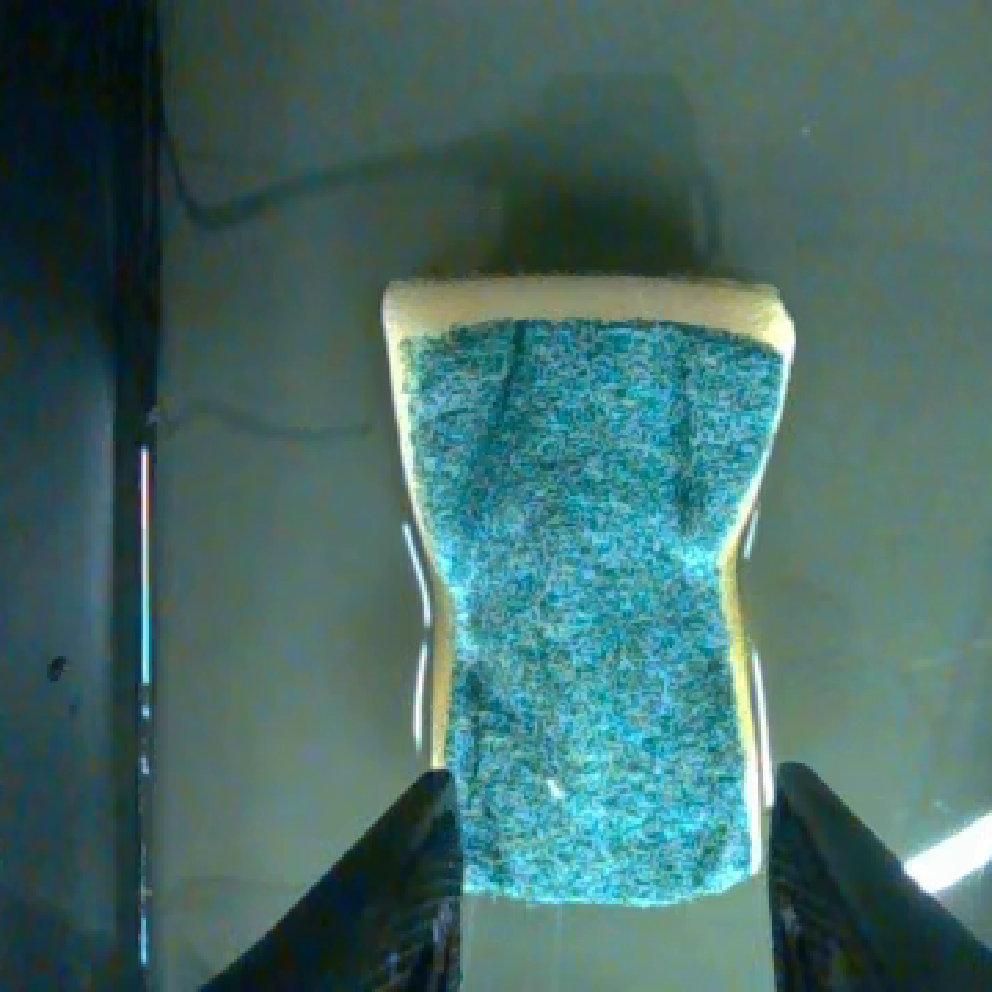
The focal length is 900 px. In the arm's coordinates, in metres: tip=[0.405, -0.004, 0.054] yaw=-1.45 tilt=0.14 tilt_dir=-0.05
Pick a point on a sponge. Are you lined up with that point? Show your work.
Sponge: pixel (585, 384)
Where the gripper would land: (609, 663)
Error right in the image ≈ -0.003 m
Error up in the image ≈ 0.040 m
Image right, in the arm's axes = (cos(yaw), sin(yaw)) = (cos(-1.45), sin(-1.45)) = (0.121, -0.993)
Image up, in the arm's axes = (-sin(yaw), cos(yaw)) = (0.993, 0.121)
Move = error right · image right + error up · image up = -0.003 · (0.121, -0.993) + 0.040 · (0.993, 0.121) = (0.039, 0.008) m
Goal = tip + move = (0.405, -0.004) + (0.039, 0.008) = (0.444, 0.004) m
Length of the move = √(0.039² + 0.008²) = 0.040 m
Lined up (within 0.02 m)? 0.040 ≥ 0.02, so no
